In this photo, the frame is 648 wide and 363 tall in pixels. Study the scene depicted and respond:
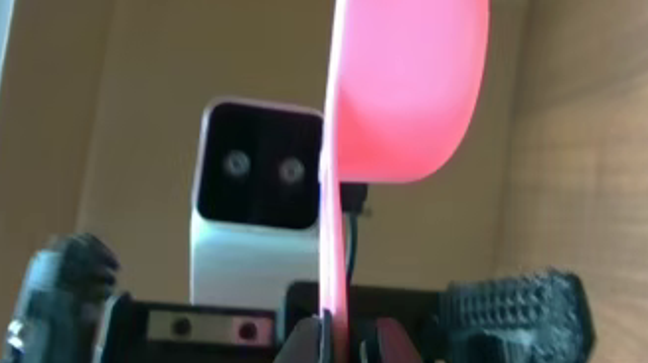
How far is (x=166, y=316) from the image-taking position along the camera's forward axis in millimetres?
200

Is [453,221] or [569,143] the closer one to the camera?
[569,143]

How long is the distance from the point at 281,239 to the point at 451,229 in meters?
0.73

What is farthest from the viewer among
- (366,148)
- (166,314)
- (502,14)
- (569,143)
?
(502,14)

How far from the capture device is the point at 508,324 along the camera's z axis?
0.15 m

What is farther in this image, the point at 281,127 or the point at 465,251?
the point at 465,251

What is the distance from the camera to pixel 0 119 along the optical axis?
856 millimetres

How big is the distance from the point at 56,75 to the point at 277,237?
0.75 m

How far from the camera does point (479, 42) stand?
0.13 m

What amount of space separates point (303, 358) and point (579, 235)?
27.49 inches

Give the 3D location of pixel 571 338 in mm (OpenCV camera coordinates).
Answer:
(49, 31, 127)

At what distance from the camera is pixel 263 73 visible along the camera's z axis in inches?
34.74

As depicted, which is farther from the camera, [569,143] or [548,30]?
[548,30]

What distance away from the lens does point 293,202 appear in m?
0.22

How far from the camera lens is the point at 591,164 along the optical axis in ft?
2.32

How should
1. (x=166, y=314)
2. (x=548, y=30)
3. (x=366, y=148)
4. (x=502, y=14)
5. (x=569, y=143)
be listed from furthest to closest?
(x=502, y=14), (x=548, y=30), (x=569, y=143), (x=166, y=314), (x=366, y=148)

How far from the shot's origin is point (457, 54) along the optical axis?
0.418ft

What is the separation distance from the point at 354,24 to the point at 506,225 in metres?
0.84

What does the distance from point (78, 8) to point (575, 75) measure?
0.66 metres

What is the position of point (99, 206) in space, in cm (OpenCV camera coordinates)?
(-29.7, 3.1, 87.4)

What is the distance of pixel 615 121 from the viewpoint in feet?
2.20

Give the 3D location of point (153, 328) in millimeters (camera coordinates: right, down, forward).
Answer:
(-51, 43, 198)

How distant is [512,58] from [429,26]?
846 mm
